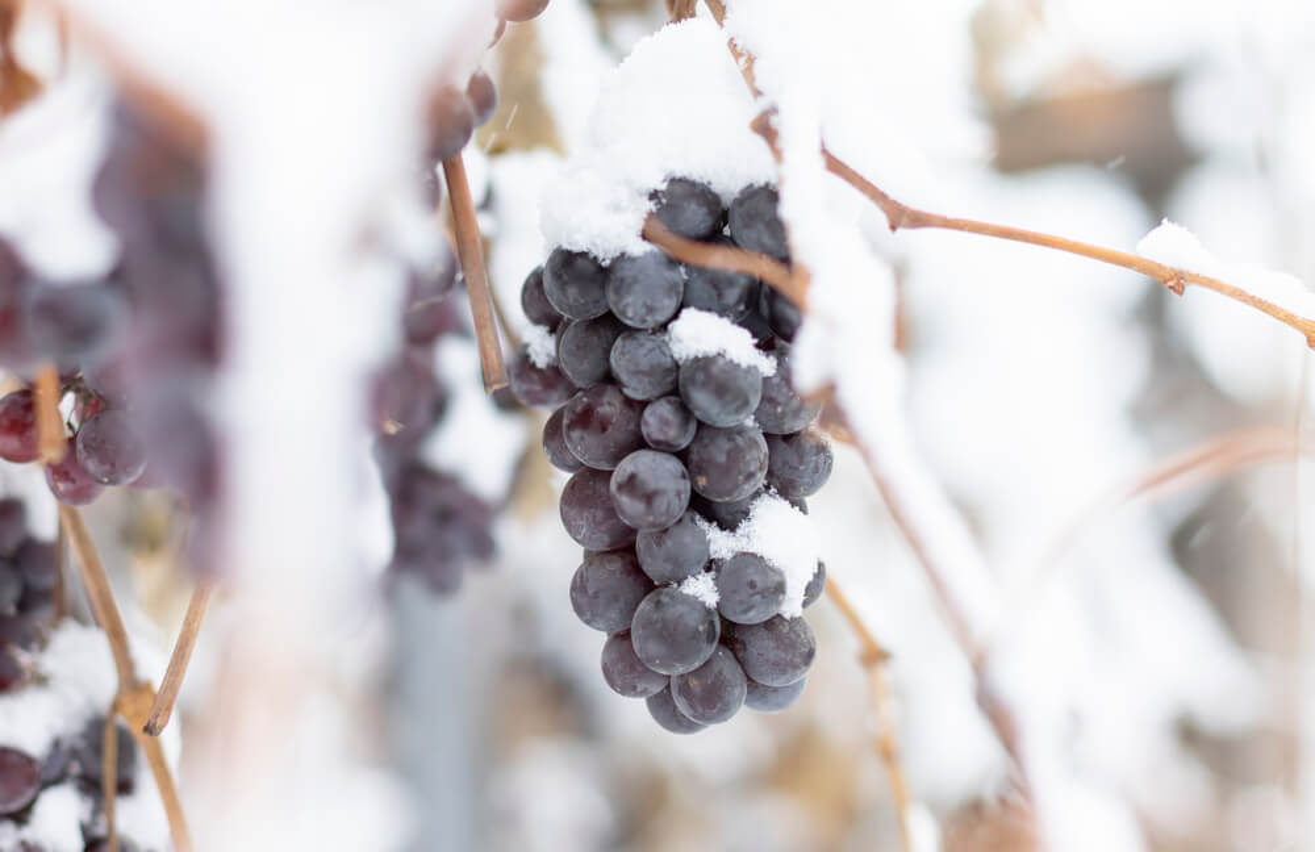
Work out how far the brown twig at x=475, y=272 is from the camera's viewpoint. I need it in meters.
0.257 m
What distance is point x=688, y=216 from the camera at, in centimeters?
25.0 cm
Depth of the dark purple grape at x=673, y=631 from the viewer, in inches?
9.7 in
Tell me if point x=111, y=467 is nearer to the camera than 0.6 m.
Yes
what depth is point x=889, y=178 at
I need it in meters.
0.246 m
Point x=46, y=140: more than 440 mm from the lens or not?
No
